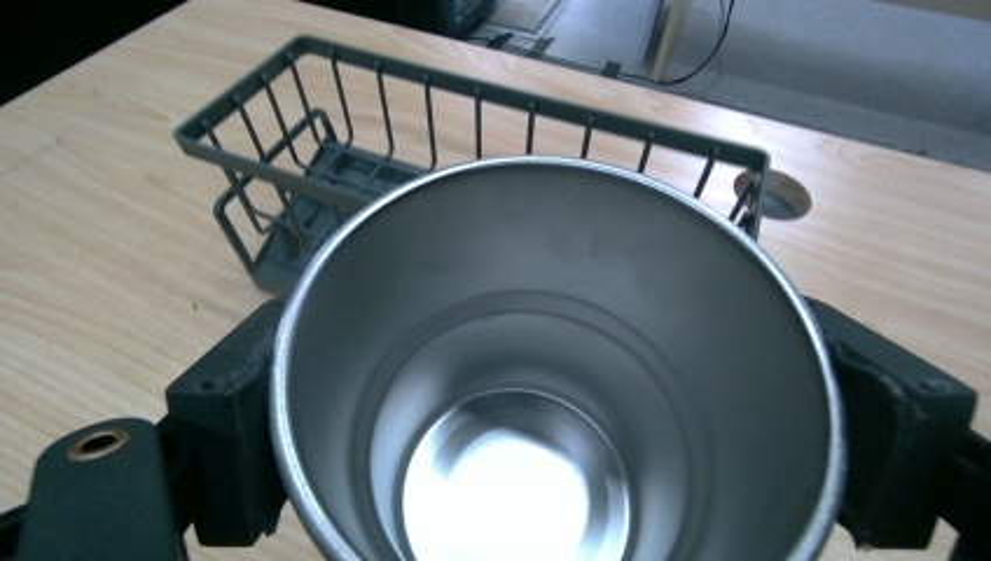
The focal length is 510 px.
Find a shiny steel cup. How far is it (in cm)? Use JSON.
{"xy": [555, 398], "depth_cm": 11.9}
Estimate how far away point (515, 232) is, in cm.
9.6
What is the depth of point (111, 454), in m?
0.06
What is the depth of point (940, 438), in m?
0.06
